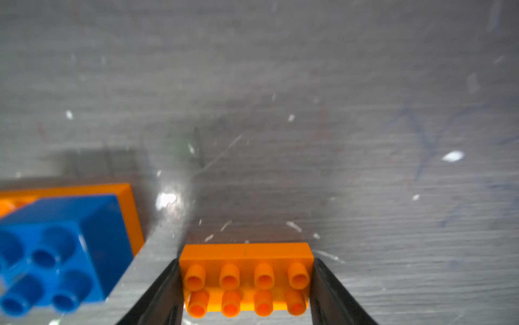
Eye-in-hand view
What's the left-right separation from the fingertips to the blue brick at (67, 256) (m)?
Left by 0.057 metres

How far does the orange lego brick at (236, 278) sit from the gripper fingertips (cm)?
Approximately 1.7 centimetres

